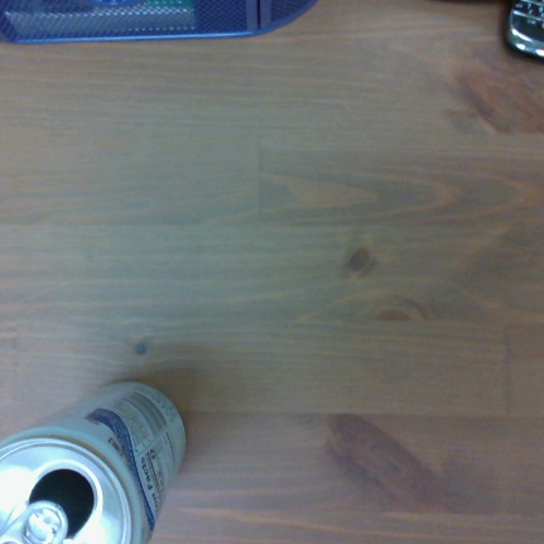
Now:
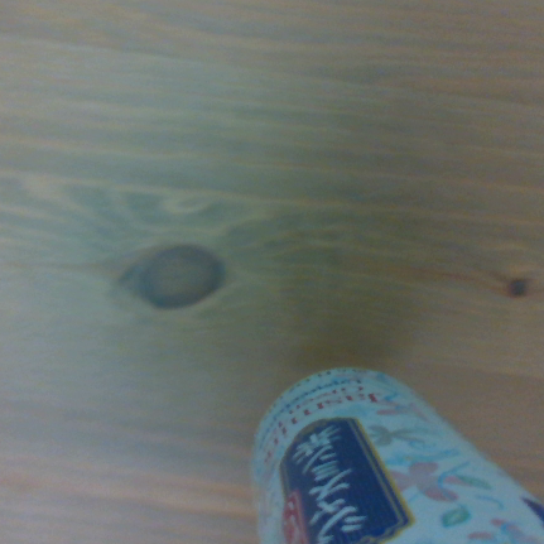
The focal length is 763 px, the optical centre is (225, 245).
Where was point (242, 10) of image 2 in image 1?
out of view
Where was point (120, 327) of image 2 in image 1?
out of view
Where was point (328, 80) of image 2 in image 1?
[2, 226]
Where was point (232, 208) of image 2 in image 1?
out of view
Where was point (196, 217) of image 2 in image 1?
out of view
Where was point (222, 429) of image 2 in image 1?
out of view
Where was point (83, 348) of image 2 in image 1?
out of view
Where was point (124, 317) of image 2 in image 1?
out of view
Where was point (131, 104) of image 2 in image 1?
out of view
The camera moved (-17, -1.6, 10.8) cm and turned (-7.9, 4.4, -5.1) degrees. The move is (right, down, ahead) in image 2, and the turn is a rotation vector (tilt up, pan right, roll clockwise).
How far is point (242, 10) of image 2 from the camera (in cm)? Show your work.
Match in image 1: out of view, so can't triangulate
Depth ≈ 25.5 cm
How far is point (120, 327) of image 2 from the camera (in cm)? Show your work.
Match in image 1: out of view, so can't triangulate
Depth ≈ 26.4 cm
